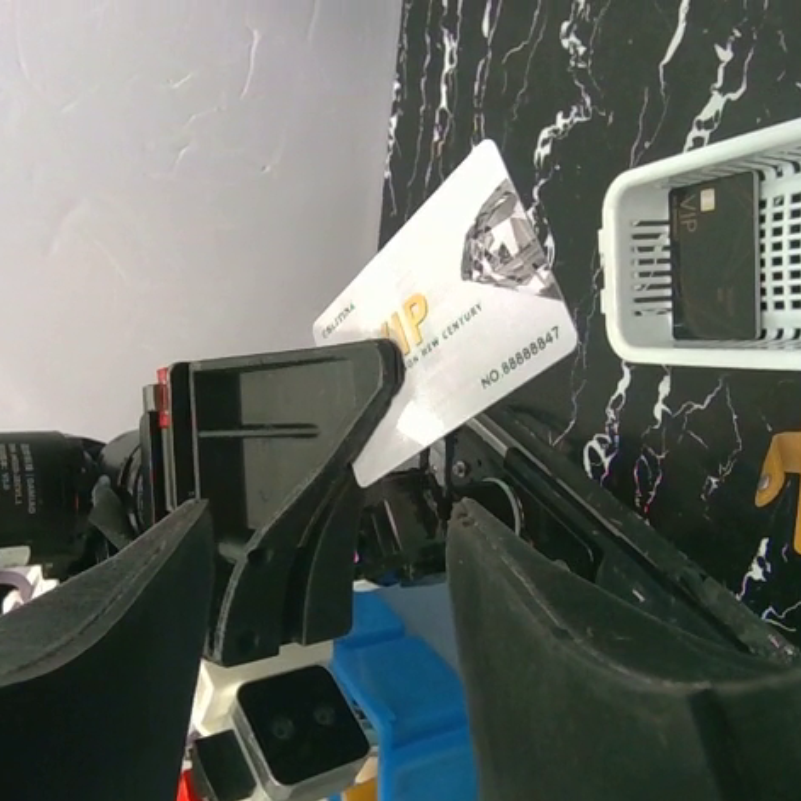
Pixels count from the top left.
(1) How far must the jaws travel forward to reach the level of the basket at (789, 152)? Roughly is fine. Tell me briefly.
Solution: The basket at (789, 152) is 22 cm ahead.
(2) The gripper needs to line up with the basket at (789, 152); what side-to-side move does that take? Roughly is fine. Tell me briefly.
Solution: Estimate: 21 cm to the right.
